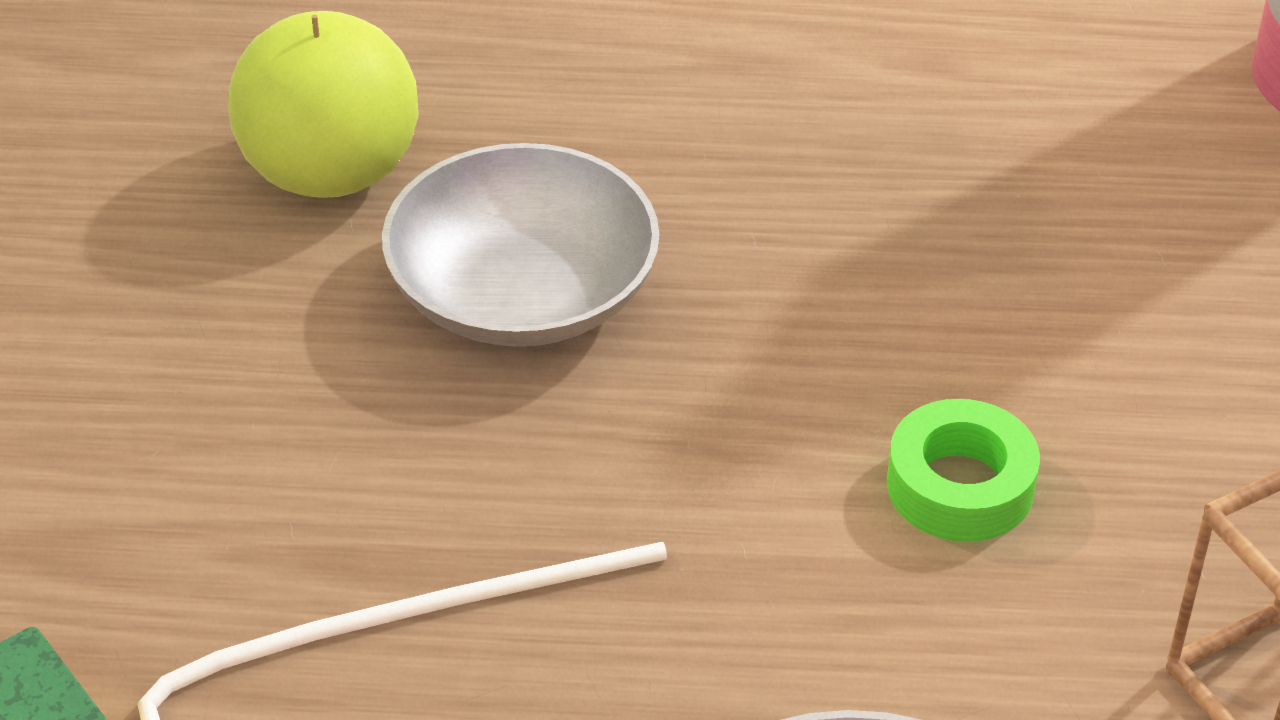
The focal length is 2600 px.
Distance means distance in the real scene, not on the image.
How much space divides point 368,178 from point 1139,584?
359 millimetres

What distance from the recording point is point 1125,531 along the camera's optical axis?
98.0 cm

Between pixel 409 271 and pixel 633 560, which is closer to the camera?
pixel 633 560

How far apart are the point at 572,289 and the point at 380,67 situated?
0.12m

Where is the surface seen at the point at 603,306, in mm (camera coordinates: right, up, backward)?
(-14, 21, -1020)

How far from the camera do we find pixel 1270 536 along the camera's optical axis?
0.98 meters

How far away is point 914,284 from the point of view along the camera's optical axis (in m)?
1.07

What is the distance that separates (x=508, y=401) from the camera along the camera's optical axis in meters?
1.03

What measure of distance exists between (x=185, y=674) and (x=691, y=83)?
385mm

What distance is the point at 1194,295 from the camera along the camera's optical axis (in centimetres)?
107.1

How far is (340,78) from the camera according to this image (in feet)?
3.48

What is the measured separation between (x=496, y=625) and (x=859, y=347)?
0.20 metres

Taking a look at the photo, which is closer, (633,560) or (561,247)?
(633,560)

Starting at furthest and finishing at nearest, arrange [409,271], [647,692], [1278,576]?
[409,271] > [647,692] > [1278,576]

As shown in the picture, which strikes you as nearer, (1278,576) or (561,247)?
(1278,576)

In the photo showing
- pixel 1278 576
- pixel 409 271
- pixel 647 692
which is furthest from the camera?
pixel 409 271

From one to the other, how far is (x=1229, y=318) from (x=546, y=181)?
288 millimetres

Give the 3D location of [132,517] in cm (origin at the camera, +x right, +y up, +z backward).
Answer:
(-19.2, -6.0, -98.2)

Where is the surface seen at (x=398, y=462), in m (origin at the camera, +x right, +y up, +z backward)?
(-0.093, -0.040, -1.003)

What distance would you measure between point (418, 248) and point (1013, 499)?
0.27m

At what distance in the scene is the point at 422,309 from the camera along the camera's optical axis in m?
1.02

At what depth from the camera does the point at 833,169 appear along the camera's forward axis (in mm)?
1124

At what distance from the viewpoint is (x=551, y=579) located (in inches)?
37.63
